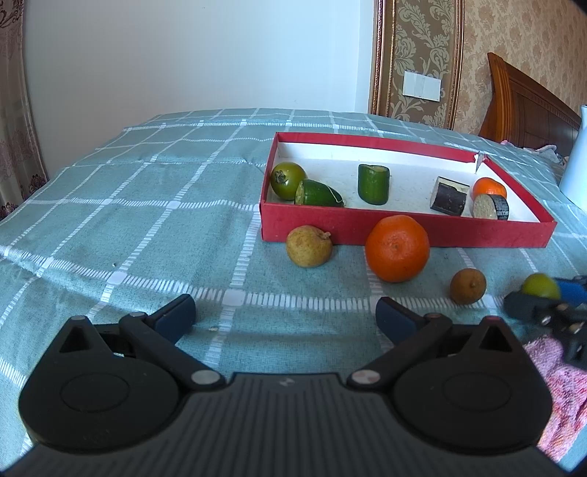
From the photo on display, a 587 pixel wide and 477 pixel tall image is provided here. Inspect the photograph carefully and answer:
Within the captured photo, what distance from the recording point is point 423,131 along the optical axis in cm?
55.0

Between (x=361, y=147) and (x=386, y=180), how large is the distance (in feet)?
0.369

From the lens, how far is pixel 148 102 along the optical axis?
0.742 meters

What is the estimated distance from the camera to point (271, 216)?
189mm

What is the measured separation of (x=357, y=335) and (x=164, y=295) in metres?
0.120

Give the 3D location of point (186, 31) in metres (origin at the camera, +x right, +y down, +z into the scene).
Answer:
(-0.311, -0.621, 0.638)

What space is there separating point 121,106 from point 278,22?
1.899 feet

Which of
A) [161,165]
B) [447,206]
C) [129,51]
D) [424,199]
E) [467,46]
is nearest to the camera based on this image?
[447,206]

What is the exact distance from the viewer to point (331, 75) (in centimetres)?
80.3

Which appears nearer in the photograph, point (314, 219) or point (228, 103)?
point (314, 219)

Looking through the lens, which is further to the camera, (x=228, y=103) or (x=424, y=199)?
(x=228, y=103)

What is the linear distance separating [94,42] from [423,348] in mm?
1061

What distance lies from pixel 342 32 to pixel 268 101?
1.175 ft

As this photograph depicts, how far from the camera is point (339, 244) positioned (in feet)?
0.665

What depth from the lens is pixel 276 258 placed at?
0.192 metres

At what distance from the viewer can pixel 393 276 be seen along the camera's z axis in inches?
6.37

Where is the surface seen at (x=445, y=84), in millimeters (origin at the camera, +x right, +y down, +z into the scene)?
(597, -551, 788)

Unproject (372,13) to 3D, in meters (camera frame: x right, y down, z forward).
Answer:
(0.273, -0.690, 0.626)

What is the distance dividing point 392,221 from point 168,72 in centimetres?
85.7

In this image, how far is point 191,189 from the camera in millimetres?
277

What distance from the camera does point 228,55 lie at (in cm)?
71.1

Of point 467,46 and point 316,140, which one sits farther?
point 467,46

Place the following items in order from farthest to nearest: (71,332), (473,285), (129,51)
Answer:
1. (129,51)
2. (473,285)
3. (71,332)
